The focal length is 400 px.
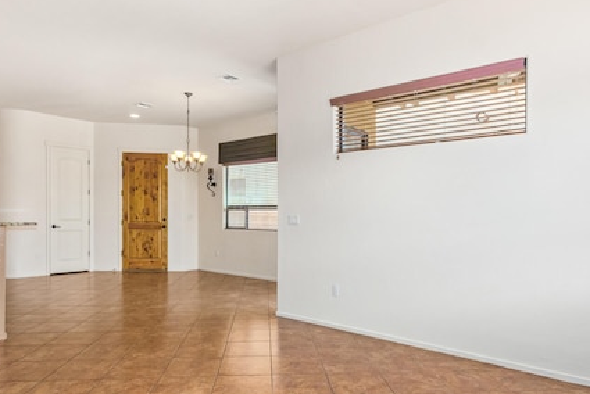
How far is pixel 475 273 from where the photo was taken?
3005 mm

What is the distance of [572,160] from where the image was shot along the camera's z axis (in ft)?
8.60

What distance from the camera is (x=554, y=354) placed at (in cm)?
263

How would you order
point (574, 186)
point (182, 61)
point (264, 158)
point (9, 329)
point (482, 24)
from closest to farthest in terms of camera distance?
1. point (574, 186)
2. point (482, 24)
3. point (9, 329)
4. point (182, 61)
5. point (264, 158)

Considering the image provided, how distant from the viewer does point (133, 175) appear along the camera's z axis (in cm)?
778

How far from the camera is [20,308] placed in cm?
472

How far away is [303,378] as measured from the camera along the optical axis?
8.85ft

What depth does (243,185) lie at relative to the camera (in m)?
7.30

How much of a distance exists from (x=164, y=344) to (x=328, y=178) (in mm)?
2110

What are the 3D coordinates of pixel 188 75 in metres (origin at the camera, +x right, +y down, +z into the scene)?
(-1.30, -1.47, 5.07)

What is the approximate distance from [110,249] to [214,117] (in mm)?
3172

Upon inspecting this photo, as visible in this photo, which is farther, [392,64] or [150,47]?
[150,47]

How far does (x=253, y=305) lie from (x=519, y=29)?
12.6 feet

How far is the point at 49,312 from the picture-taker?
4.53 metres

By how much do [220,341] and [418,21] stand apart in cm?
322

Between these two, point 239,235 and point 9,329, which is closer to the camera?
point 9,329

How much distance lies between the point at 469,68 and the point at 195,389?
3.05 metres

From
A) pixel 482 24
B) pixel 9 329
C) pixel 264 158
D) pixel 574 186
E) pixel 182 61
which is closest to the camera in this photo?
pixel 574 186

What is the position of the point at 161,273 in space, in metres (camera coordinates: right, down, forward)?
(-2.44, 1.43, 7.41)

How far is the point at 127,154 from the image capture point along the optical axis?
7.80m

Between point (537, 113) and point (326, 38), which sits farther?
point (326, 38)

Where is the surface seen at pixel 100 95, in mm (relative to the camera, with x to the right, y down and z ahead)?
(-2748, -1431, 5922)

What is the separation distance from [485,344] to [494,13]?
8.20 feet
